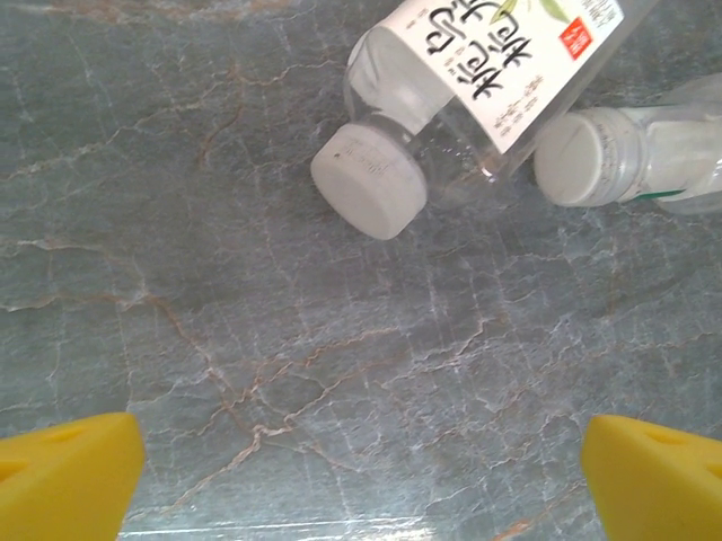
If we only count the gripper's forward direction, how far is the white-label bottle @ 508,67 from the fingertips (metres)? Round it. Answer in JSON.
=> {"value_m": 0.10}
